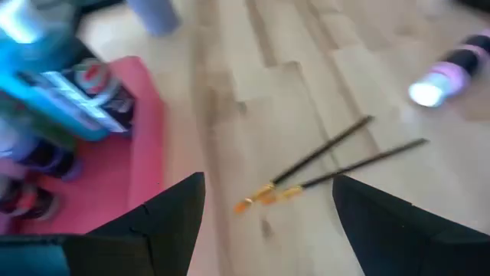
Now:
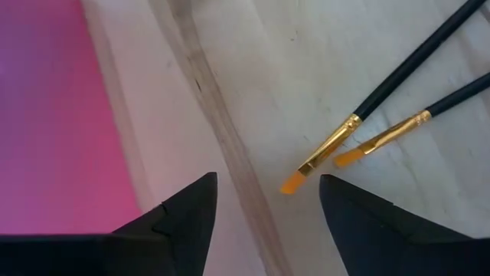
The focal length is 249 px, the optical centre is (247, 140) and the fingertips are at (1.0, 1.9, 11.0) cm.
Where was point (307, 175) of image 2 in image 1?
[249, 205]
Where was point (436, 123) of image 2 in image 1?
[307, 193]
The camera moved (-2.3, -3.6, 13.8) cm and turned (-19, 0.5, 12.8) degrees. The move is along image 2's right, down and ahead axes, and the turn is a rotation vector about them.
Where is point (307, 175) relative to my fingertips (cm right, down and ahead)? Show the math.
Match in image 1: (249, 205)
Lens distortion: small
Corrected for the turn = (249, 205) rotated by (19, -0.5, -12.8) degrees = (252, 120)
Disparity in x = 252 − 307 = -55 px
Pixels from centre = 252 − 247 = 5 px
Depth = (focal length × move right − pixels from centre × move ahead) / disparity = (249 × (-2.3) − 5 × 13.8) / (-55) = (-572.7 − 69) / (-55) = -641.7 / (-55) = 11.7 cm
Right of the camera = (x − centre x) × depth / focal length = (307 − 247) × 11.7 / 249 = 2.8 cm
Down from the camera = (y − centre y) × depth / focal length = (175 − 140) × 11.7 / 249 = 1.6 cm
Offset = (right, down, depth) − fingertips = (2.8, 1.6, 11.7) − (1.0, 1.9, 11.0) = (1.8, -0.3, 0.7) cm
Between the fingers? maybe
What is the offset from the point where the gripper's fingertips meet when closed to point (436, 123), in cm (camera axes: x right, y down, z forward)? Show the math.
Match in image 1: (307, 193)
Lens distortion: small
Corrected for the turn = (307, 193) rotated by (19, -0.5, -12.8) degrees = (305, 96)
Disparity in x = 305 − 436 = -131 px
Pixels from centre = 305 − 247 = 58 px
Depth = (focal length × move right − pixels from centre × move ahead) / disparity = (249 × (-2.3) − 58 × 13.8) / (-131) = (-572.7 − 800.4) / (-131) = -1373.1 / (-131) = 10.5 cm
Right of the camera = (x − centre x) × depth / focal length = (436 − 247) × 10.5 / 249 = 8.0 cm
Down from the camera = (y − centre y) × depth / focal length = (123 − 140) × 10.5 / 249 = -0.7 cm
Offset = (right, down, depth) − fingertips = (8.0, -0.7, 10.5) − (1.0, 1.9, 11.0) = (7.0, -2.6, -0.5) cm
Between the fingers? no
